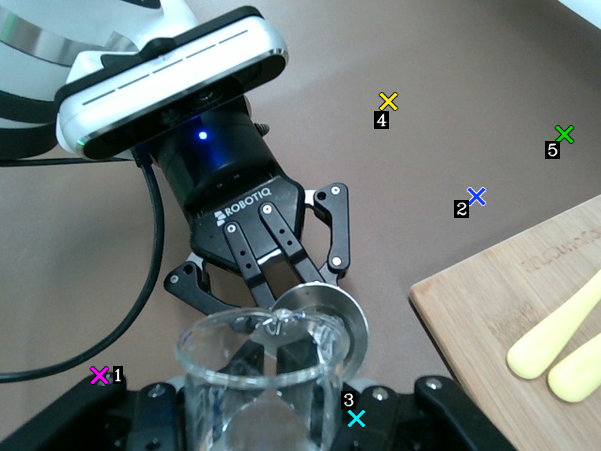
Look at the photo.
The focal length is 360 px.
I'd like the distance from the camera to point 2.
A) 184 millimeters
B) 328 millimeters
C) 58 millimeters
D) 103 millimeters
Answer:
B
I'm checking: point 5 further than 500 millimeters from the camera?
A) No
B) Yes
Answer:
A
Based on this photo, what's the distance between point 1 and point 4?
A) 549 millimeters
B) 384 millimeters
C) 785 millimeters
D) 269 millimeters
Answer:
B
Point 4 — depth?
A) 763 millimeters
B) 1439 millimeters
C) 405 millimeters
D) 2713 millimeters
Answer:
C
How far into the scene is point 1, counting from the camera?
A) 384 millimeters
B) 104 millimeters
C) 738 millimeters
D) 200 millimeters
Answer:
B
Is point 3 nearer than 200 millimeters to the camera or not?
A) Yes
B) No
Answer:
A
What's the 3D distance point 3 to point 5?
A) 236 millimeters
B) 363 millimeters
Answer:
B
